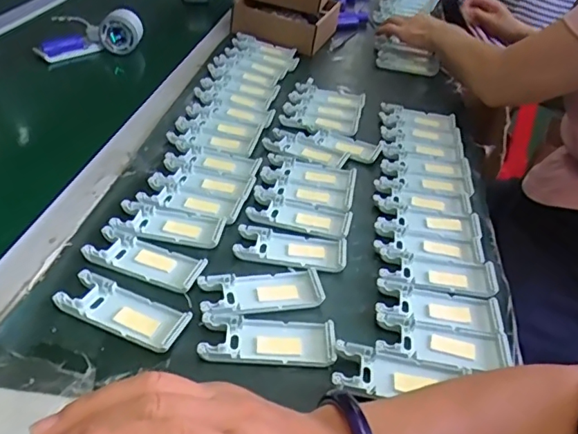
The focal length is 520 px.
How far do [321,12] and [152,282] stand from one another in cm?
65.2

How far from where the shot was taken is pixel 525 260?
2.171 feet

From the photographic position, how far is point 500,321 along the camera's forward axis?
0.435 meters

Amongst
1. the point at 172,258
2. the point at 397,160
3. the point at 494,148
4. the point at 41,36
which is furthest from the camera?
the point at 41,36

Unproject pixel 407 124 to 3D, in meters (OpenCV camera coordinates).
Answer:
(0.163, -0.127, 0.709)

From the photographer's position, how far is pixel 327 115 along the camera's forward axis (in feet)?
2.353

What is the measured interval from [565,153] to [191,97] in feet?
1.716

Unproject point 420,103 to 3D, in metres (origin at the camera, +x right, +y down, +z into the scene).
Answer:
(0.201, -0.175, 0.793)

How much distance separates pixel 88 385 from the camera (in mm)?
364

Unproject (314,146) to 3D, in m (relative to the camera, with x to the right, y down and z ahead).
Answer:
(0.033, -0.089, 0.648)

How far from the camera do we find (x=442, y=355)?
40.9cm

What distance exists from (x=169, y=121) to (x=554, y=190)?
1.719ft

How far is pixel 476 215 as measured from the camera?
1.782ft

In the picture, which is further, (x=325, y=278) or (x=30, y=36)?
(x=30, y=36)

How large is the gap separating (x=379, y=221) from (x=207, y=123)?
27.1 centimetres

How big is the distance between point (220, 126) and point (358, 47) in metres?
0.393

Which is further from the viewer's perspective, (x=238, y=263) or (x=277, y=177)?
(x=277, y=177)

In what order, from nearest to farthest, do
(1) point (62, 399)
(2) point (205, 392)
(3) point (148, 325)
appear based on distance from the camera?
(2) point (205, 392) → (1) point (62, 399) → (3) point (148, 325)

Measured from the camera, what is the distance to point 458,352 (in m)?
0.416

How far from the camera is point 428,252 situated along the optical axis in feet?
1.659

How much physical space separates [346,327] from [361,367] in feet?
0.145

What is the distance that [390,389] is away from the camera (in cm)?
38.1

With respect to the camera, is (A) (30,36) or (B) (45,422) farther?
(A) (30,36)
